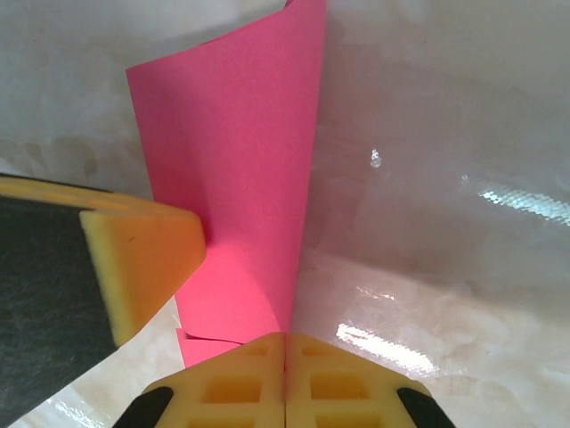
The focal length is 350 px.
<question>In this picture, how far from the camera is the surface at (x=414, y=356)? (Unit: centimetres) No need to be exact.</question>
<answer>The camera is 12 cm from the surface at (x=414, y=356).</answer>
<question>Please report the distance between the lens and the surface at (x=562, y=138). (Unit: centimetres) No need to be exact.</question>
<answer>Looks like 9 cm.</answer>
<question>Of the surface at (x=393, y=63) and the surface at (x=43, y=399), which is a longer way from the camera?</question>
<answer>Probably the surface at (x=393, y=63).</answer>
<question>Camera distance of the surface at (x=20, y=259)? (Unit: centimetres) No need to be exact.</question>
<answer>7 cm.</answer>
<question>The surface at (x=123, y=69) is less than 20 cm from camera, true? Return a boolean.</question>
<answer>true</answer>
